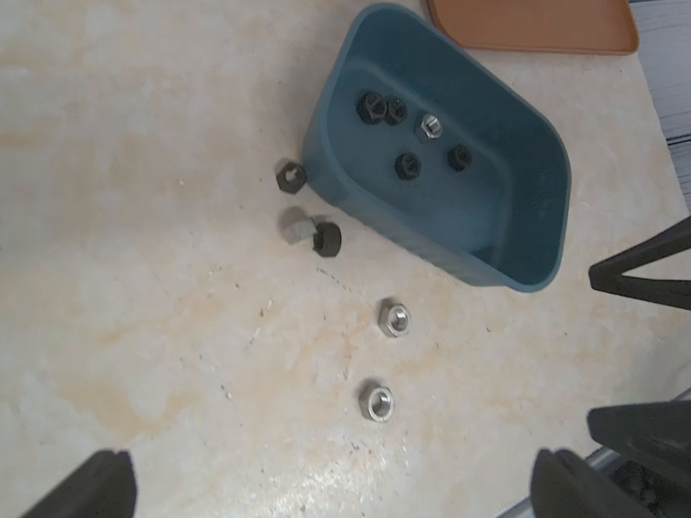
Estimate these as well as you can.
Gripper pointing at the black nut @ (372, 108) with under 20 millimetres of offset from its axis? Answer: No.
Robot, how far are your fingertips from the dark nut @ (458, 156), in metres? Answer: Roughly 0.373 metres.
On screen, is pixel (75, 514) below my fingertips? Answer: Yes.
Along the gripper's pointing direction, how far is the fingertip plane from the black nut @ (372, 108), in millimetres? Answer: Something like 325 millimetres.
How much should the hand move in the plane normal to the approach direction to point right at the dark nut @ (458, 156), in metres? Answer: Shift 0.137 metres to the right and 0.059 metres down.
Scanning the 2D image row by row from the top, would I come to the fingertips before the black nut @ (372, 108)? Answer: No.
